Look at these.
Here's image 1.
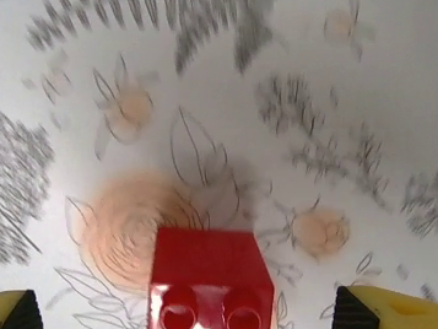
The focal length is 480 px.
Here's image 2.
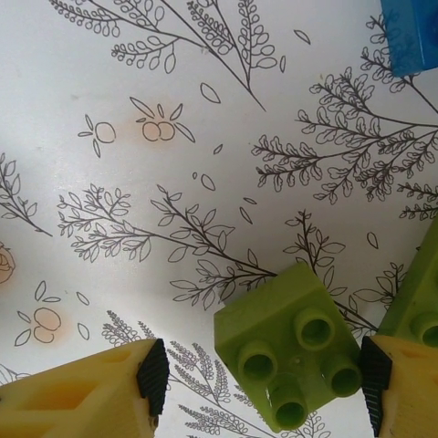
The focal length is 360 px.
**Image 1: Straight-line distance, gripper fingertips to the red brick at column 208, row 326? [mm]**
29 mm

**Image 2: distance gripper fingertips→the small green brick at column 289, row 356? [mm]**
7 mm

